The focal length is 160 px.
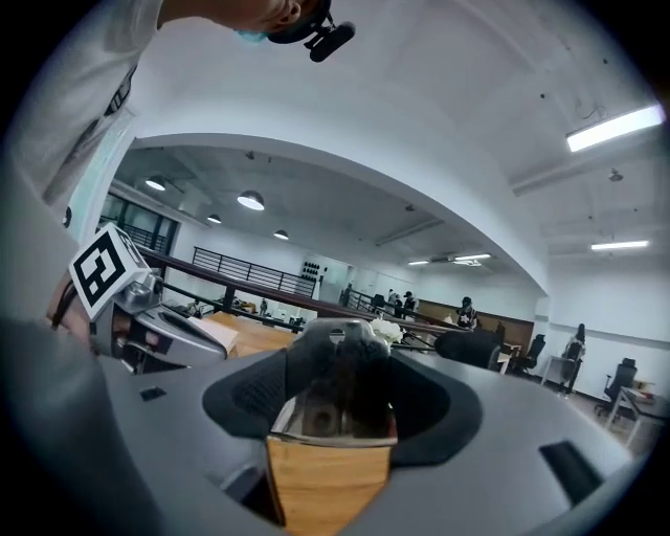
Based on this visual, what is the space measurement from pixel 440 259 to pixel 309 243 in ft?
17.050

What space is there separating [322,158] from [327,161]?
1.87 inches

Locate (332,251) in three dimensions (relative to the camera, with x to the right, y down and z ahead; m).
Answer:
(-0.248, -0.932, 6.866)

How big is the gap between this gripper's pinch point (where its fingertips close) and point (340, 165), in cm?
151.0

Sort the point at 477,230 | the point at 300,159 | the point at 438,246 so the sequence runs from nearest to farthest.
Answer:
the point at 300,159 < the point at 477,230 < the point at 438,246

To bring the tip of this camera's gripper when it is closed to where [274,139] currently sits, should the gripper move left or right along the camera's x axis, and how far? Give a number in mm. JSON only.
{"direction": "left", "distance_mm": 519}

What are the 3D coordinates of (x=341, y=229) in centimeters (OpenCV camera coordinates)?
(16.6, -190.1, 678.7)

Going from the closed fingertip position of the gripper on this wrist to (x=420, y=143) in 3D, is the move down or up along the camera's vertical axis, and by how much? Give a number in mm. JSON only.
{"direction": "up", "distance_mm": 1453}

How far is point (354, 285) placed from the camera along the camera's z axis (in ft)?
23.240

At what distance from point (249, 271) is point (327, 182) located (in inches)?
198.34

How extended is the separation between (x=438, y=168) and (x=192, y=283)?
8.056 meters

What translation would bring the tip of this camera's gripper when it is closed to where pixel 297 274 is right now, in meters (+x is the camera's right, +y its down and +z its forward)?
(-1.784, 0.027, 6.799)

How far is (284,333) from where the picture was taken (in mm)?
947

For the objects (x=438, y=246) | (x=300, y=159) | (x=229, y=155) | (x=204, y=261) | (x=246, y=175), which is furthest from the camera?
(x=204, y=261)

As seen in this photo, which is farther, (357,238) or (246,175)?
(357,238)

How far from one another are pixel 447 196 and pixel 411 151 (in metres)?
0.591

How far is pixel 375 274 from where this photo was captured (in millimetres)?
7194

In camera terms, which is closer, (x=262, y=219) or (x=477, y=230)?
(x=477, y=230)

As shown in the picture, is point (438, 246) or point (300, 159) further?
point (438, 246)

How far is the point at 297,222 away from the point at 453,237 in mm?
5780

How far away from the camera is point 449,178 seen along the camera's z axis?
138.0 centimetres

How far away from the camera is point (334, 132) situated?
113.0 cm

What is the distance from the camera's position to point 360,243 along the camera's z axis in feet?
22.980

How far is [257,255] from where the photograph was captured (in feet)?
21.039

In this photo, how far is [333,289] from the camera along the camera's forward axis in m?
7.442

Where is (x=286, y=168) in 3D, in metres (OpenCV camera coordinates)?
(-1.271, -2.585, 3.363)

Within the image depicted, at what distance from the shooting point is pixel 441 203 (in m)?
1.330
